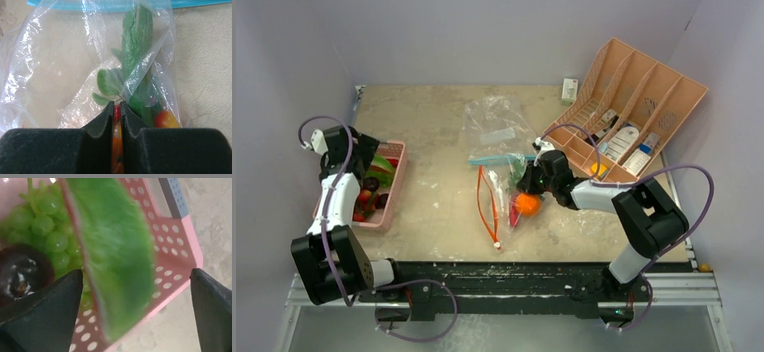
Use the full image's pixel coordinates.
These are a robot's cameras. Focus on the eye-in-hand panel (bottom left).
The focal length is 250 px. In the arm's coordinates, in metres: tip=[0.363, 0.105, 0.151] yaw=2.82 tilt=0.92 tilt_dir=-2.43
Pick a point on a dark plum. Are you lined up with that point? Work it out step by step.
Dark plum: pixel (11, 275)
Where the gripper would land, going straight down: (81, 252)
Error right in the image ≈ -0.061 m
Error up in the image ≈ -0.007 m
Image right, in the arm's axes = (cos(yaw), sin(yaw)) = (cos(2.82), sin(2.82)) = (-0.949, 0.316)
Image up, in the arm's axes = (-sin(yaw), cos(yaw)) = (-0.316, -0.949)
Move = error right × image right + error up × image up = -0.061 × (-0.949, 0.316) + (-0.007) × (-0.316, -0.949) = (0.060, -0.013) m
New position = tip + move = (0.363, 0.105) + (0.060, -0.013) = (0.423, 0.092) m
Distance to move = √(0.060² + (-0.013)²) = 0.061 m
Lined up (within 0.02 m)? 0.061 ≥ 0.02, so no
